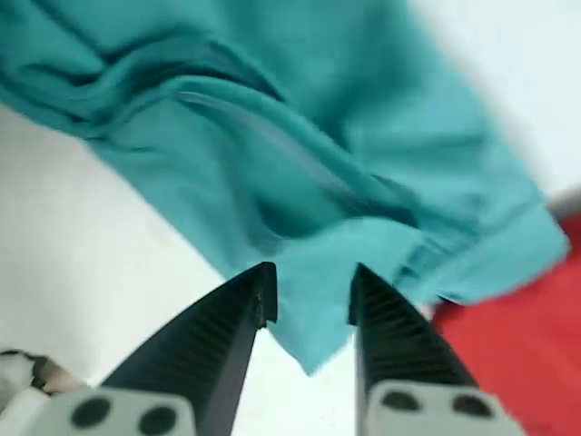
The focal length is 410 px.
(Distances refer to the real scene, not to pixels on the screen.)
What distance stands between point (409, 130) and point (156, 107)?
9.5 cm

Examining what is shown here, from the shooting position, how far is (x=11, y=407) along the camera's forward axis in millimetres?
219

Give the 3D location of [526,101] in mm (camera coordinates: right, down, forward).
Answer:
(83, -43, 152)

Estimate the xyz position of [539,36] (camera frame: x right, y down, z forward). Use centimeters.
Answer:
(8.3, -6.3, 14.2)

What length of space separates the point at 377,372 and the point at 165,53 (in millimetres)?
132

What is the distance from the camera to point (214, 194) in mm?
170

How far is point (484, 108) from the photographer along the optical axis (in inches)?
5.86

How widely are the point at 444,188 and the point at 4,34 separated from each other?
0.17m

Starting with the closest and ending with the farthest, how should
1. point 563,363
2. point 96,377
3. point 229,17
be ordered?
point 229,17 < point 563,363 < point 96,377

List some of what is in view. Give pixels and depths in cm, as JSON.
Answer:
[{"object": "red shirt", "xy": [517, 364], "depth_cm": 18.0}, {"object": "teal shirt", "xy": [273, 136], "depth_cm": 15.8}]

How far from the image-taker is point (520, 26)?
14.1 centimetres

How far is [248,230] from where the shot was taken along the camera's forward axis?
17.4 centimetres

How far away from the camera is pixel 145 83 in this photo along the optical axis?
155 mm

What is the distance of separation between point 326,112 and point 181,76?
0.180 feet

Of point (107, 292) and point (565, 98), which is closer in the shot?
point (565, 98)

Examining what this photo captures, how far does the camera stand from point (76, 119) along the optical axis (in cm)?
16.2

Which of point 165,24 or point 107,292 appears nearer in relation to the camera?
point 165,24

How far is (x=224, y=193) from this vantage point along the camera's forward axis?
169 mm
